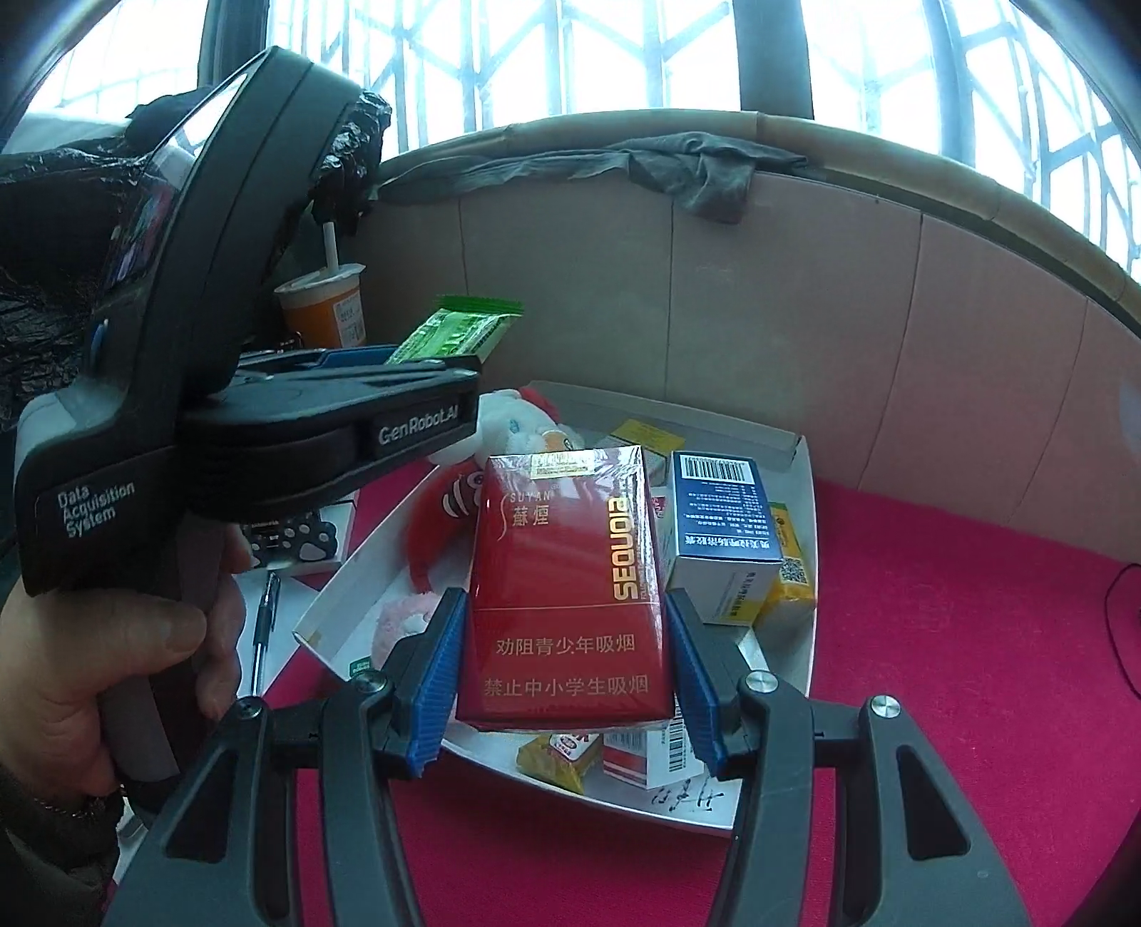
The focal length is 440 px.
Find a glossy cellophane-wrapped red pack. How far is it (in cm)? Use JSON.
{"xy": [564, 645], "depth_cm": 10.1}
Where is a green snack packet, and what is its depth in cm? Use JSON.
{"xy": [465, 323], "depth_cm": 20.0}
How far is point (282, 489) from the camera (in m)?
0.066
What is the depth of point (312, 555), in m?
0.268
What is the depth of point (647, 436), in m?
0.355
